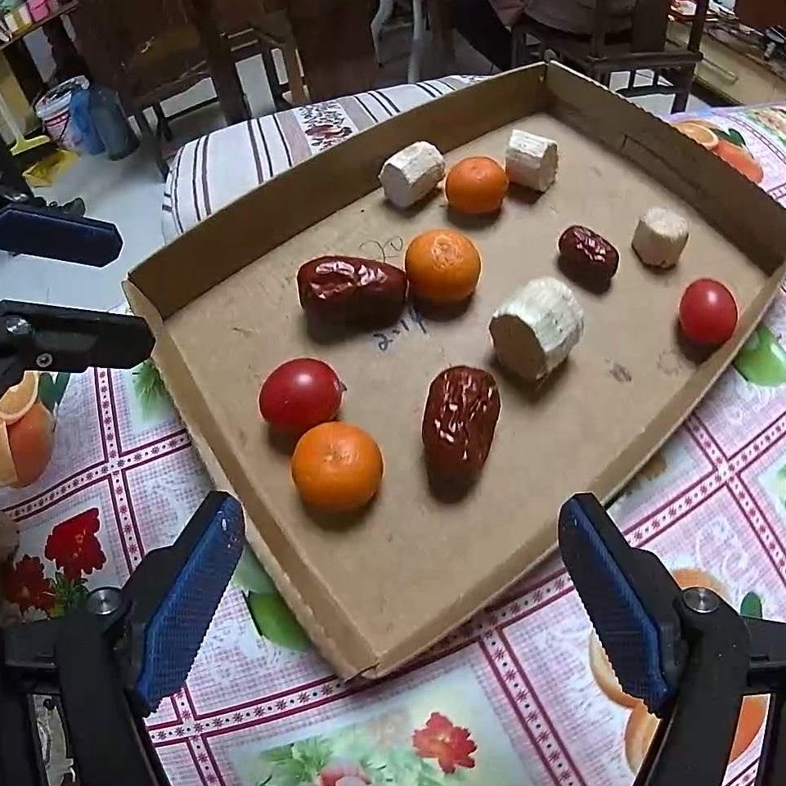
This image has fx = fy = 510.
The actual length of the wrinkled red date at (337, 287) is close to 4.8 centimetres.
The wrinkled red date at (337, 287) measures 2.8 centimetres across.
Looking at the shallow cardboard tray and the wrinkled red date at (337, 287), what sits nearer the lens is the shallow cardboard tray.
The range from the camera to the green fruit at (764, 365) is 20.9 centimetres.
